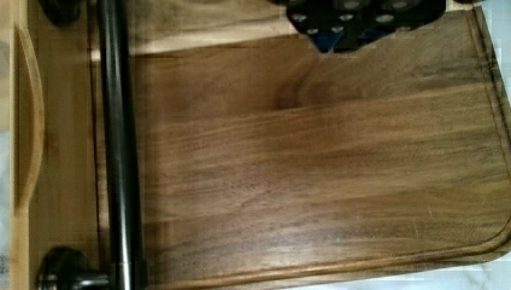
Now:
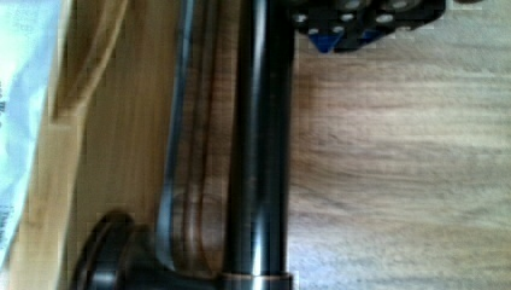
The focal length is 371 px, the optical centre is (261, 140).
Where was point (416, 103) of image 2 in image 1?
[210, 143]
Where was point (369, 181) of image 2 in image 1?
[187, 197]
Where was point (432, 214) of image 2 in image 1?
[224, 209]
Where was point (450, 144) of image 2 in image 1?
[232, 164]
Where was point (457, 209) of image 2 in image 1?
[239, 203]
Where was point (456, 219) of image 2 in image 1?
[238, 209]
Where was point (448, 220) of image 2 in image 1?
[234, 210]
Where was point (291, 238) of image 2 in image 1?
[145, 240]
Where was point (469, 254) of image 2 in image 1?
[248, 228]
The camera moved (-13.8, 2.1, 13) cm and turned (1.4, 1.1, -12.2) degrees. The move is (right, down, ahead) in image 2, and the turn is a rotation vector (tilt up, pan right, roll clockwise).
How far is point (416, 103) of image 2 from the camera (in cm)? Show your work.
Match in image 1: (210, 143)
Lens distortion: small
Corrected for the turn = (210, 143) rotated by (-1.4, -1.1, 12.2) degrees = (202, 140)
Parallax in x = 202 - 416 = -214 px
Pixels from centre = 202 - 261 = -59 px
Depth = (focal length · move right - pixels from centre · move ahead) / parallax = (371 · (-13.8) - (-59) · 13) / (-214) = (-5119.8 - (-767)) / (-214) = -4352.8 / (-214) = 20.3 cm
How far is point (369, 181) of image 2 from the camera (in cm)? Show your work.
Match in image 1: (187, 197)
Lens distortion: small
Corrected for the turn = (187, 197) rotated by (-1.4, -1.1, 12.2) degrees = (168, 189)
Parallax in x = 168 - 369 = -201 px
Pixels from centre = 168 - 261 = -93 px
Depth = (focal length · move right - pixels from centre · move ahead) / parallax = (371 · (-13.8) - (-93) · 13) / (-201) = (-5119.8 - (-1209)) / (-201) = -3910.8 / (-201) = 19.5 cm
